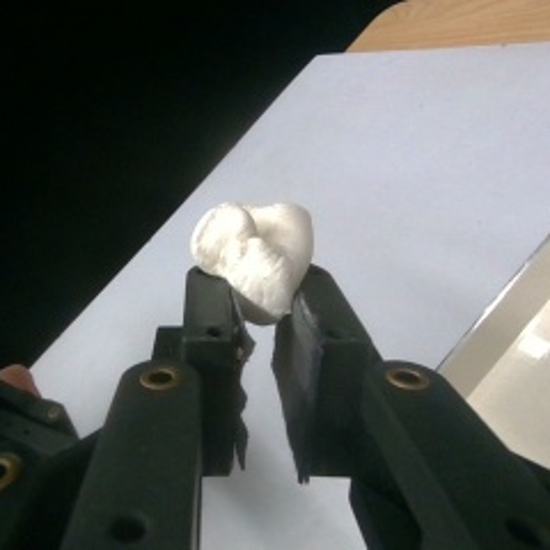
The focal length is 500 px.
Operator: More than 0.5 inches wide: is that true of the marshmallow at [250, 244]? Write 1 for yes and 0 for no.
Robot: 1
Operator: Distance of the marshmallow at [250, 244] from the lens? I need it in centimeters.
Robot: 9.5 centimeters, roughly.
